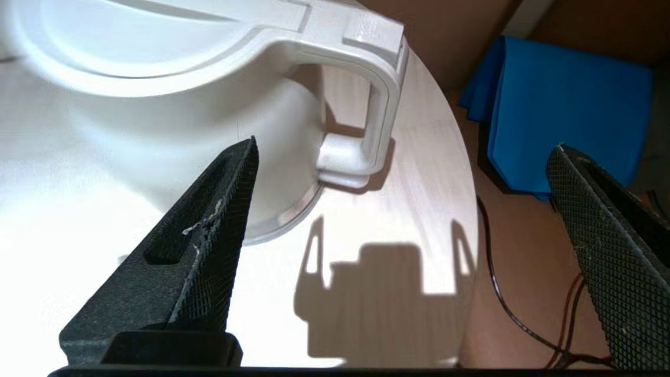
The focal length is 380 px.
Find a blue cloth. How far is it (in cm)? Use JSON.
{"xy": [566, 105], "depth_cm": 61.6}
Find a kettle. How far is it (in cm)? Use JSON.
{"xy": [153, 41], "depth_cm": 14.2}
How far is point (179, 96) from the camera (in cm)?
13.7
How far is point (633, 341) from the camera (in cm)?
7.8
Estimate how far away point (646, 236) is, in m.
0.085
